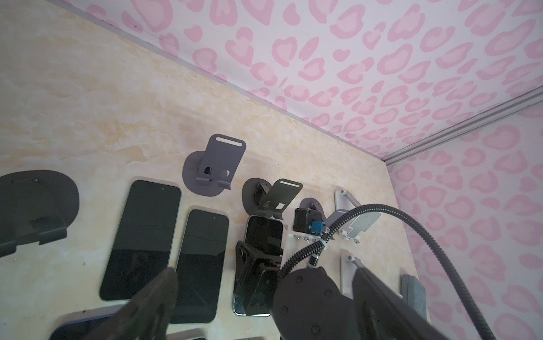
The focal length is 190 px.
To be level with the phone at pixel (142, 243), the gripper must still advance 0.13 m.
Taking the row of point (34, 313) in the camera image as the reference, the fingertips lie above it.
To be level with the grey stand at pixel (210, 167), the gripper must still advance 0.21 m.
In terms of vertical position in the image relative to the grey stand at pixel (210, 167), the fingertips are further down.
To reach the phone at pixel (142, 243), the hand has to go left.
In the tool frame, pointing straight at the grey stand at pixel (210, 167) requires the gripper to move down.
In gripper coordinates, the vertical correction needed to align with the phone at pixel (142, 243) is 0.12 m down.
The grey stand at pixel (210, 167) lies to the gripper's left.
